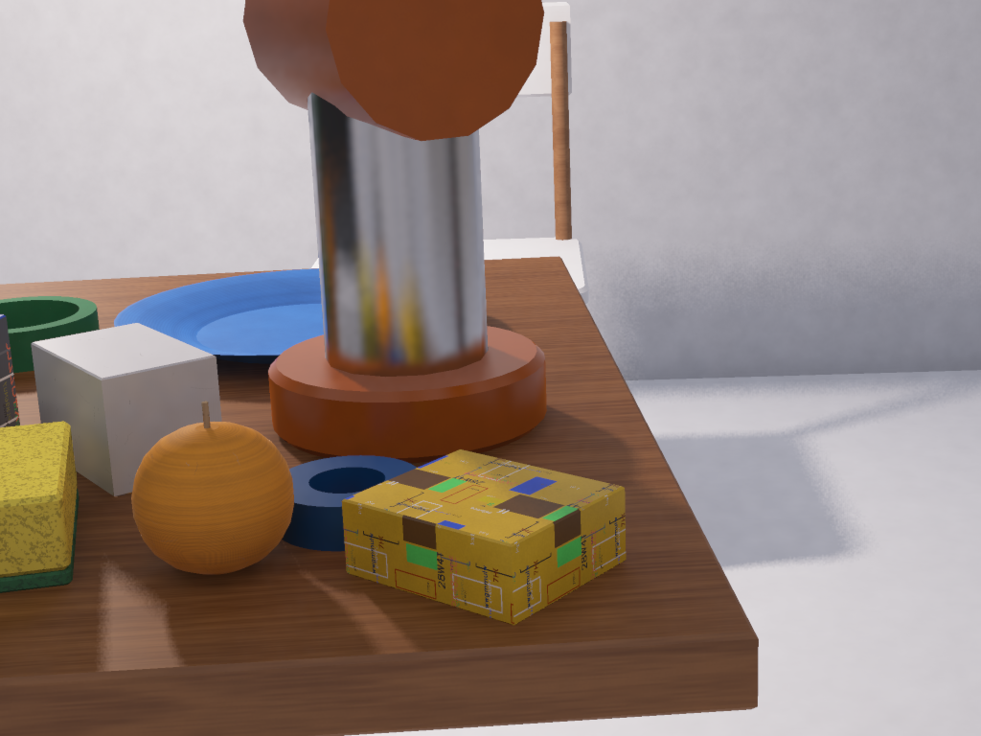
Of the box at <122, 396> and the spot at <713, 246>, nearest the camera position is the box at <122, 396>.
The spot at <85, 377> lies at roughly 68.2 cm from the camera.
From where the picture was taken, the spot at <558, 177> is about 255.4 cm away.
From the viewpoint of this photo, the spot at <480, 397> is 71.0 cm away.
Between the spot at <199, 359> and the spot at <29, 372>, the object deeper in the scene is the spot at <29, 372>.
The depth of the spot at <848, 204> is 326.6 cm.
